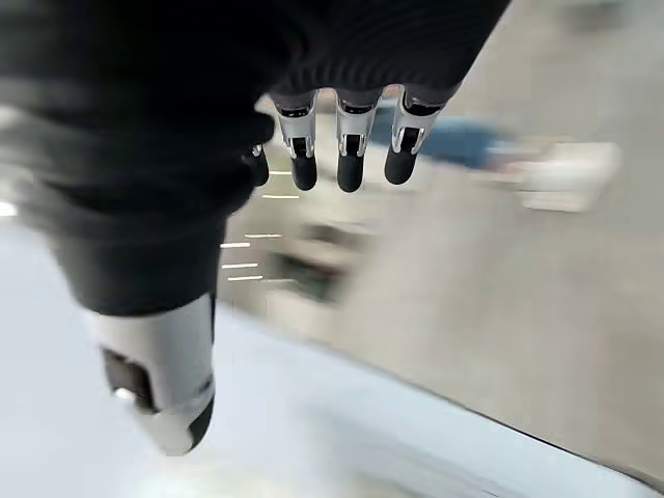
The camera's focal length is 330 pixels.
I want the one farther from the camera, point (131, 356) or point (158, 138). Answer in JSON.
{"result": "point (131, 356)"}

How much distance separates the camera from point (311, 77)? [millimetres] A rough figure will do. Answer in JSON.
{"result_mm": 84}

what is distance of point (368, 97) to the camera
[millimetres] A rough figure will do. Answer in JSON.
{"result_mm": 119}

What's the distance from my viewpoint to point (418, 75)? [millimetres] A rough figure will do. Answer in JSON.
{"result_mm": 87}

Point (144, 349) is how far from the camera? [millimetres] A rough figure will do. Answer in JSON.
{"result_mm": 70}

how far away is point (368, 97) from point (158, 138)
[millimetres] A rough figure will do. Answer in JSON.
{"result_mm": 94}

